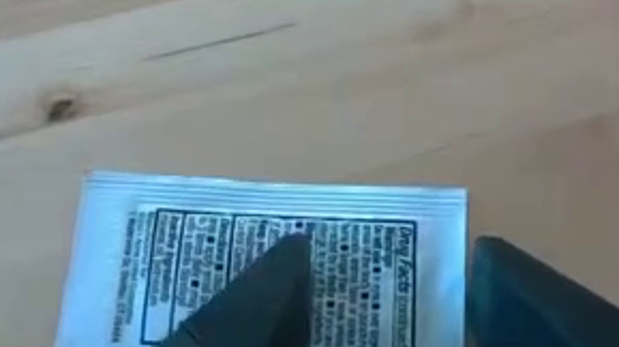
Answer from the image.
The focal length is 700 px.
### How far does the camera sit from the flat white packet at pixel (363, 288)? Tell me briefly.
Roughly 107 mm from the viewpoint.

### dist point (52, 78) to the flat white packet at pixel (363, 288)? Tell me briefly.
~65 mm

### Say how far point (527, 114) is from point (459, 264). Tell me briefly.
About 28 mm.

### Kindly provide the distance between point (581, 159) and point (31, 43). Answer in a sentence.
My estimate is 96 mm.

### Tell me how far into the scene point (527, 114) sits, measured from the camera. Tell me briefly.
About 113 mm from the camera.

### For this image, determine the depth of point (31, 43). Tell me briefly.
Estimated at 124 mm.

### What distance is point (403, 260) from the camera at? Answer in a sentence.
It's roughly 108 mm from the lens.

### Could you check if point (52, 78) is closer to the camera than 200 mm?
Yes.

